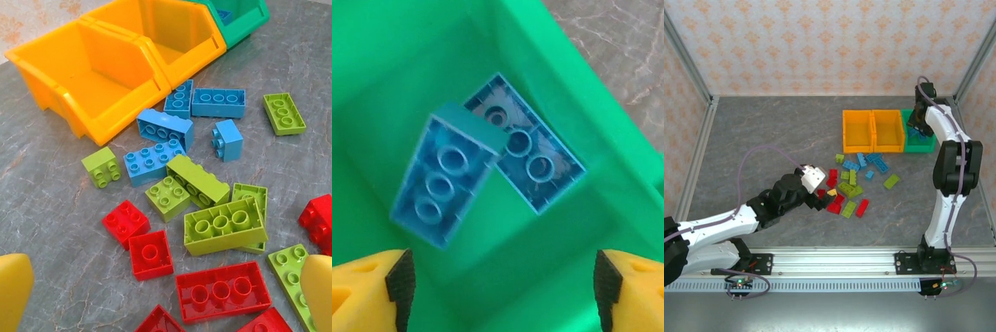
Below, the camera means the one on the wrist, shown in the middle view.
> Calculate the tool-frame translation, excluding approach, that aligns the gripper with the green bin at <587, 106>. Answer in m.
right: 0.027, up: 0.034
